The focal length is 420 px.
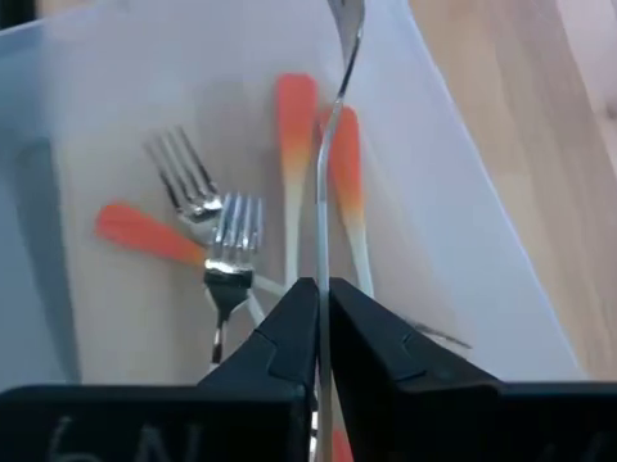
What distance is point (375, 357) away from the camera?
2.73 inches

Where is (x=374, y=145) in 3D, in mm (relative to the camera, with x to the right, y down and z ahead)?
(33, -43, 209)

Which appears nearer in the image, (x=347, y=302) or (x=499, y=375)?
(x=347, y=302)

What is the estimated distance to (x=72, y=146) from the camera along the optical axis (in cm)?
19.7

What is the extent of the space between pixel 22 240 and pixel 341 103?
0.546 feet

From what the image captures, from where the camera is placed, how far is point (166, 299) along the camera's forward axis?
189 mm

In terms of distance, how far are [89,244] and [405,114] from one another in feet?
0.55

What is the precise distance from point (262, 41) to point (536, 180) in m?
0.16

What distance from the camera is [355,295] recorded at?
0.309 feet

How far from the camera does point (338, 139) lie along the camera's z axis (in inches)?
8.08

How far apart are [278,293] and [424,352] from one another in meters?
0.13

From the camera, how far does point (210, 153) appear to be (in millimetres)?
201

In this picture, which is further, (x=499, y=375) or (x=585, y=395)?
(x=499, y=375)

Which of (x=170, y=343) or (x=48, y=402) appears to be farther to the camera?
(x=170, y=343)

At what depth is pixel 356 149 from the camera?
0.20m

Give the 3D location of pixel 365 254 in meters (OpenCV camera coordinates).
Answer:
(0.026, 0.011, 0.196)

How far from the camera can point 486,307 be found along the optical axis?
0.659 feet

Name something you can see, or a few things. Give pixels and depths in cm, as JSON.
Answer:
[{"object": "silver utensil", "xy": [323, 188], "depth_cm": 20.1}]
